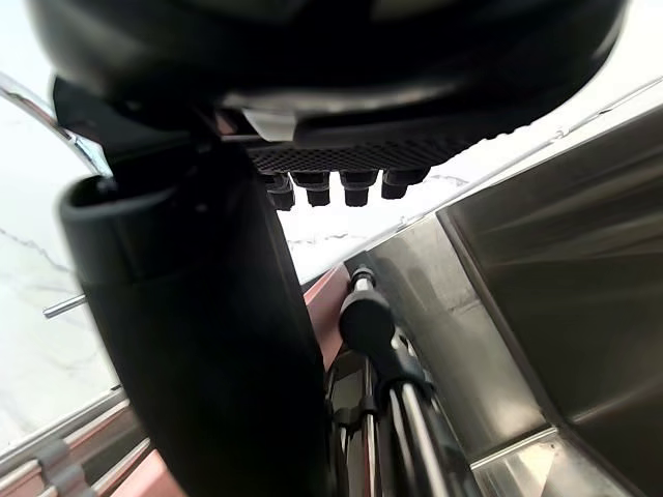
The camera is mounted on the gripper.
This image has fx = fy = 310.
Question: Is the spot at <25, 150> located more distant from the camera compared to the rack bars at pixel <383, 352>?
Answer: yes

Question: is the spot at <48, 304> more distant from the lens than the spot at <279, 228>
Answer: yes

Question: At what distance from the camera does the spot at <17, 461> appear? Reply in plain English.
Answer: By my estimate, the spot at <17, 461> is 7.5 inches from the camera.

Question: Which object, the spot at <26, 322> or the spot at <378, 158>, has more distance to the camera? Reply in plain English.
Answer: Of the two, the spot at <26, 322> and the spot at <378, 158>, the farther is the spot at <26, 322>.

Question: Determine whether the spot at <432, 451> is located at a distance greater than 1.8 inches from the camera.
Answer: yes

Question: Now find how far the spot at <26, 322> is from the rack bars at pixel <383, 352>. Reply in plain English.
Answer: Straight-line distance, the rack bars at pixel <383, 352> to the spot at <26, 322>: 22.2 inches.

